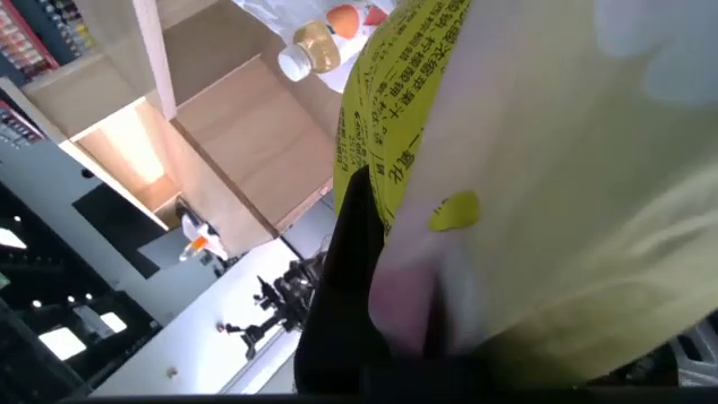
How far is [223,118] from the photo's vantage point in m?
0.796

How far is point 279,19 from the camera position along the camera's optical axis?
60.0 centimetres

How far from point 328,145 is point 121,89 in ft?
1.420

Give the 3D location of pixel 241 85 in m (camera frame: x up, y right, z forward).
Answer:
(0.260, -0.260, 0.821)

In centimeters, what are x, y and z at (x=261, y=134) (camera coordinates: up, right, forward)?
(15.2, -21.8, 82.6)

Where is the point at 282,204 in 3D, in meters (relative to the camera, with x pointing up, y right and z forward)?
(-0.004, -0.170, 0.824)

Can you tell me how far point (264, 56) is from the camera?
83.3cm

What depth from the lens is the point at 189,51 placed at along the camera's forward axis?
0.767 m

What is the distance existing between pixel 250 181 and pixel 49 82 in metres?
0.392

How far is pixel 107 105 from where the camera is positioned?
703 mm

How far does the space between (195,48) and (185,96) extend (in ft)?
0.364

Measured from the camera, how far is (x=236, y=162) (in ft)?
2.611

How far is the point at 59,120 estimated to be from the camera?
0.668 meters

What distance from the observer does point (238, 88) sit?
816 millimetres

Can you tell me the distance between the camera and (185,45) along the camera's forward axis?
2.508ft

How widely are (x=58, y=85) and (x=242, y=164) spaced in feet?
1.156
